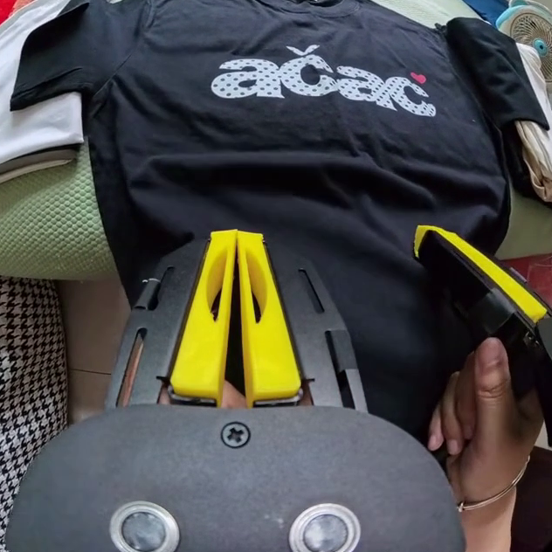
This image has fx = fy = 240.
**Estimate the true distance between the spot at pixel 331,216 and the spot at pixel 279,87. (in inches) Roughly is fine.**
6 inches

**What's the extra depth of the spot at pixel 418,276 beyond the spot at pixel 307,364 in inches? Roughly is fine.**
5 inches

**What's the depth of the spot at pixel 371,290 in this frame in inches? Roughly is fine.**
7 inches

